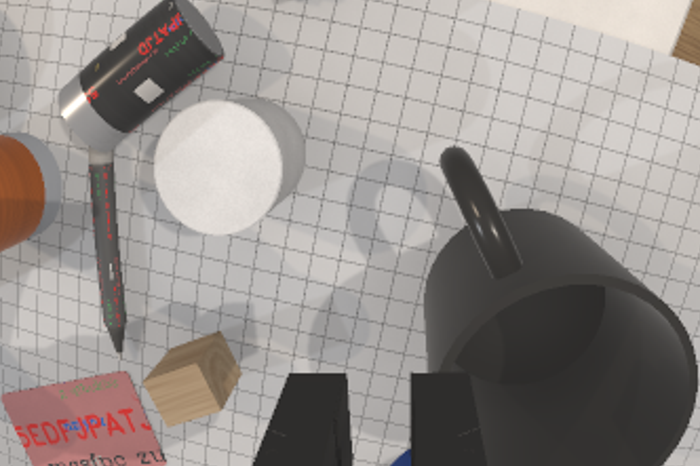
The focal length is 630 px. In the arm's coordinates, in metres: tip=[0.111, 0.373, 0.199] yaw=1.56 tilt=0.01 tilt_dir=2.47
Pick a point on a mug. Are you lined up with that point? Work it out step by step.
Mug: at (555, 355)
Spot straight below the gripper: (395, 245)
Error right in the picture ≈ 0.069 m
Error up in the picture ≈ -0.049 m
Picture right, in the arm's axes = (cos(yaw), sin(yaw)) = (cos(1.56), sin(1.56)) = (0.011, 1.000)
Picture up, in the arm's axes = (-sin(yaw), cos(yaw)) = (-1.000, 0.011)
Move = error right × picture right + error up × picture up = 0.069 × (0.011, 1.000) + (-0.049) × (-1.000, 0.011) = (0.050, 0.068) m
Target = tip + move = (0.111, 0.373) + (0.050, 0.068) = (0.161, 0.441) m
Distance to move = √(0.050² + 0.068²) = 0.084 m
Lined up (within 0.02 m)? 0.084 ≥ 0.02, so no
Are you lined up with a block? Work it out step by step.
Block: at (192, 380)
Spot straight below the gripper: (395, 245)
Error right in the picture ≈ -0.081 m
Error up in the picture ≈ -0.045 m
Picture right, in the arm's axes = (cos(yaw), sin(yaw)) = (cos(1.56), sin(1.56)) = (0.011, 1.000)
Picture up, in the arm's axes = (-sin(yaw), cos(yaw)) = (-1.000, 0.011)
Move = error right × picture right + error up × picture up = -0.081 × (0.011, 1.000) + (-0.045) × (-1.000, 0.011) = (0.044, -0.081) m
Target = tip + move = (0.111, 0.373) + (0.044, -0.081) = (0.155, 0.292) m
Distance to move = √(0.044² + (-0.081)²) = 0.092 m
Lined up (within 0.02 m)? 0.092 ≥ 0.02, so no
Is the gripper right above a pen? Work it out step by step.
Pen: at (108, 245)
Spot straight below the gripper: (395, 245)
Error right in the picture ≈ -0.122 m
Error up in the picture ≈ 0.005 m
Picture right, in the arm's axes = (cos(yaw), sin(yaw)) = (cos(1.56), sin(1.56)) = (0.011, 1.000)
Picture up, in the arm's axes = (-sin(yaw), cos(yaw)) = (-1.000, 0.011)
Move = error right × picture right + error up × picture up = -0.122 × (0.011, 1.000) + 0.005 × (-1.000, 0.011) = (-0.006, -0.122) m
Target = tip + move = (0.111, 0.373) + (-0.006, -0.122) = (0.105, 0.251) m
Distance to move = √((-0.006)² + (-0.122)²) = 0.122 m
Lined up (within 0.02 m)? 0.122 ≥ 0.02, so no
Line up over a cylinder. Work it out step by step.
Cylinder: at (228, 163)
Spot straight below the gripper: (395, 245)
Error right in the picture ≈ -0.052 m
Error up in the picture ≈ 0.041 m
Picture right, in the arm's axes = (cos(yaw), sin(yaw)) = (cos(1.56), sin(1.56)) = (0.011, 1.000)
Picture up, in the arm's axes = (-sin(yaw), cos(yaw)) = (-1.000, 0.011)
Move = error right × picture right + error up × picture up = -0.052 × (0.011, 1.000) + 0.041 × (-1.000, 0.011) = (-0.042, -0.052) m
Target = tip + move = (0.111, 0.373) + (-0.042, -0.052) = (0.069, 0.321) m
Distance to move = √((-0.042)² + (-0.052)²) = 0.067 m
Lined up to begin with (within 0.02 m)? 0.067 ≥ 0.02, so no
